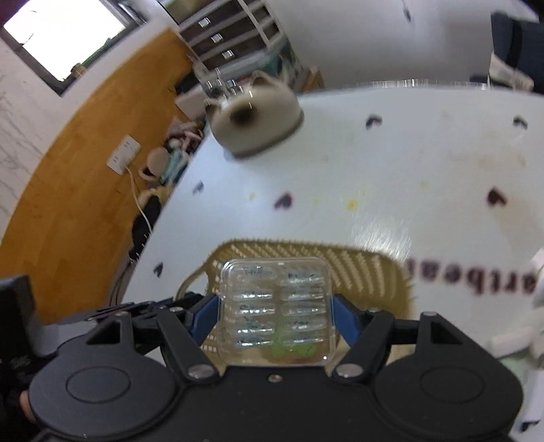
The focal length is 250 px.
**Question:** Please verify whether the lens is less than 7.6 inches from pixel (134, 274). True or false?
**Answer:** False.

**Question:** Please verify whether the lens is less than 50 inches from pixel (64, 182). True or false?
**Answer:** True.

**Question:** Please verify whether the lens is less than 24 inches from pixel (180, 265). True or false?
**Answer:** True.

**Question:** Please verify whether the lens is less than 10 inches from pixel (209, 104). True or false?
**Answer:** False.

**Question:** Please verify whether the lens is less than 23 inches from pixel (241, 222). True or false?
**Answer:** True.

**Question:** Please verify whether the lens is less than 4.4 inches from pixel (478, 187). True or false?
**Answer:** False.

